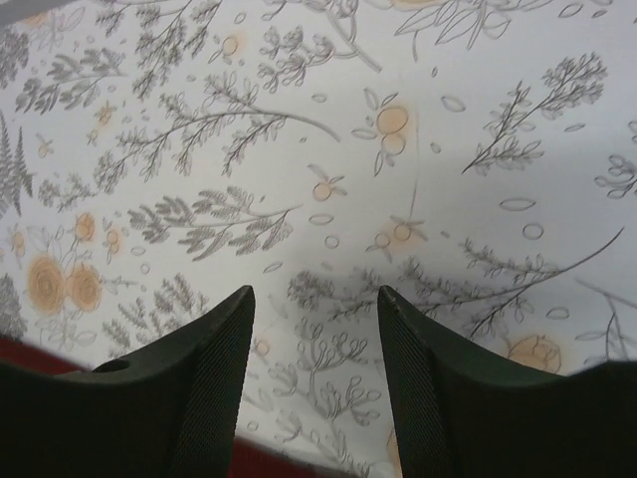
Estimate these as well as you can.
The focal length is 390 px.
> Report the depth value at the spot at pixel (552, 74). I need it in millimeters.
139 mm.
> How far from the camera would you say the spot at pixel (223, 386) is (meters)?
0.101 m.
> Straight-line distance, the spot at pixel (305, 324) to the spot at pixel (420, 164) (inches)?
3.5 in.
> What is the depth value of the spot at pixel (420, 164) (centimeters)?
15.9 cm.
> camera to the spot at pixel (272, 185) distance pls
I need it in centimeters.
18.8 cm.
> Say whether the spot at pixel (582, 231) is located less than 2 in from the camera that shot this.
No.
